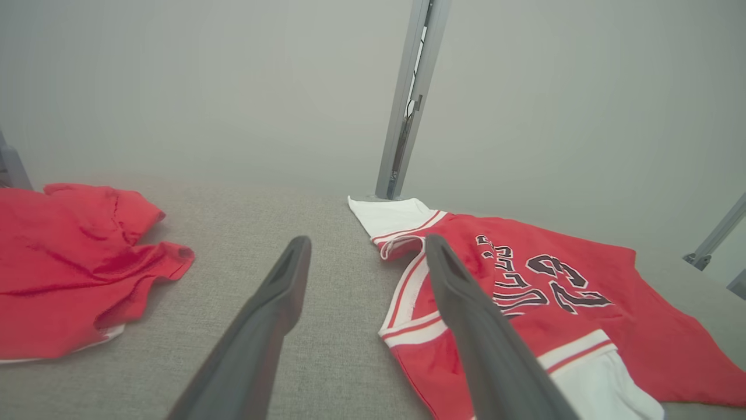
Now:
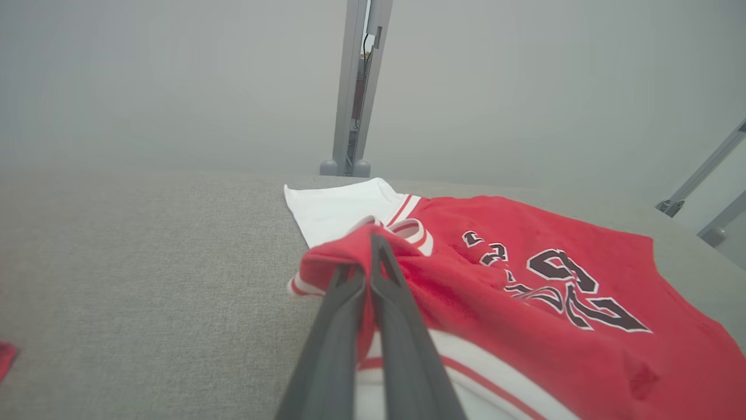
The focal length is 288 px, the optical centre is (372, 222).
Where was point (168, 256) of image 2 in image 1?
[276, 225]
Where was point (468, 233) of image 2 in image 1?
[480, 236]
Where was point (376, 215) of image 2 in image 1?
[412, 220]
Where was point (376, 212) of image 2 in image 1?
[412, 218]
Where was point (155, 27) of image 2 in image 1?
[260, 90]
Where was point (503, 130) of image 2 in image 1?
[522, 179]
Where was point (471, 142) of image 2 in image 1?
[494, 188]
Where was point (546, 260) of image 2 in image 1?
[541, 261]
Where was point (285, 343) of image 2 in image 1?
[354, 275]
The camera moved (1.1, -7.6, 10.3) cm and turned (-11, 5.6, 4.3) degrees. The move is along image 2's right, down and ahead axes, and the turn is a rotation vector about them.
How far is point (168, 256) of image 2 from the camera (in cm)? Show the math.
In image 1: (276, 225)
Lens distortion: small
Corrected for the turn = (276, 225) rotated by (11, -5.6, -4.3) degrees = (240, 177)
Disparity in y = 177 − 256 = -79 px
Pixels from centre = 177 − 222 = -45 px
Depth = (focal length × move down − pixels from centre × move ahead) ÷ disparity = (288 × (-7.6) − (-45) × 10.3) ÷ (-79) = (-2188.8 − (-463.5)) ÷ (-79) = -1725.3 ÷ (-79) = 21.8 cm
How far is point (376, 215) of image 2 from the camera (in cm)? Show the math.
In image 1: (412, 220)
Lens distortion: small
Corrected for the turn = (412, 220) rotated by (11, -5.6, -4.3) degrees = (382, 162)
Disparity in y = 162 − 215 = -53 px
Pixels from centre = 162 − 222 = -60 px
Depth = (focal length × move down − pixels from centre × move ahead) ÷ disparity = (288 × (-7.6) − (-60) × 10.3) ÷ (-53) = (-2188.8 − (-618)) ÷ (-53) = -1570.8 ÷ (-53) = 29.6 cm
